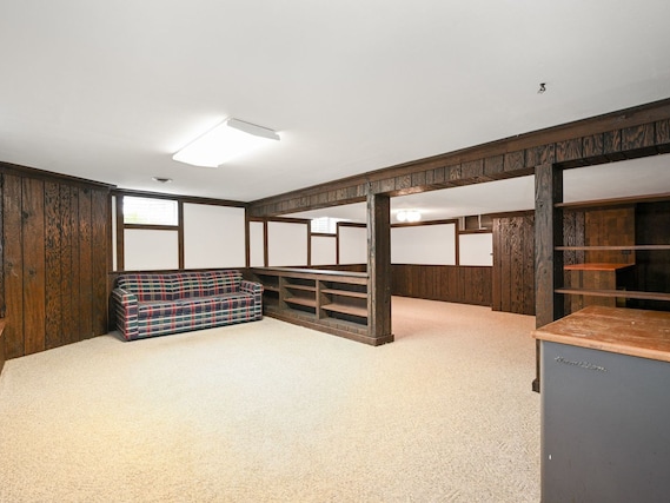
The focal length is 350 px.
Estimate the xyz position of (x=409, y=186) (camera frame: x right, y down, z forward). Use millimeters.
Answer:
(801, -699, 3729)

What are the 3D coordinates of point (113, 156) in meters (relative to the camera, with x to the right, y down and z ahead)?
(-2.12, -0.92, 3.35)

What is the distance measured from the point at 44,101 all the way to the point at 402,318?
5.22 metres

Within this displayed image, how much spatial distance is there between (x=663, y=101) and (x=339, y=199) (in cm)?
320

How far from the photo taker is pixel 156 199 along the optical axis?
5.51m

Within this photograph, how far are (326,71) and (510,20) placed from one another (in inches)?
33.1

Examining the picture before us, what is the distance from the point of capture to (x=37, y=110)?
225 centimetres

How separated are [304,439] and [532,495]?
3.99ft

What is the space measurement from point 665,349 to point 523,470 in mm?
957

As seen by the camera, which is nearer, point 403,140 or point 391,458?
point 391,458

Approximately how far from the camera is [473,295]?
7548 millimetres

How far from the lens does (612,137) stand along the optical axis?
7.77ft

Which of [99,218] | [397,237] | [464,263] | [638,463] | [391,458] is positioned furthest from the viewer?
[397,237]

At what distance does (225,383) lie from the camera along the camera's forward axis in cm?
302

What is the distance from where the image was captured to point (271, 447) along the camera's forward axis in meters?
2.04

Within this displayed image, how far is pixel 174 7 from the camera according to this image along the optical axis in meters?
1.30

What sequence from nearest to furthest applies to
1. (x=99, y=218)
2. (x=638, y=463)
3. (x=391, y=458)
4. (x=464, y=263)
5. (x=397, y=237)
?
(x=638, y=463)
(x=391, y=458)
(x=99, y=218)
(x=464, y=263)
(x=397, y=237)

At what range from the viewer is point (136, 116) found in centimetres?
236

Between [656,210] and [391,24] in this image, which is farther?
[656,210]

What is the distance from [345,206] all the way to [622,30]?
16.2 ft

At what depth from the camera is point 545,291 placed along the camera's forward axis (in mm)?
2694

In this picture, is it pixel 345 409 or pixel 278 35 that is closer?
pixel 278 35

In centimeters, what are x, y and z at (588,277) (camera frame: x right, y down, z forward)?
(327, 33, 445)
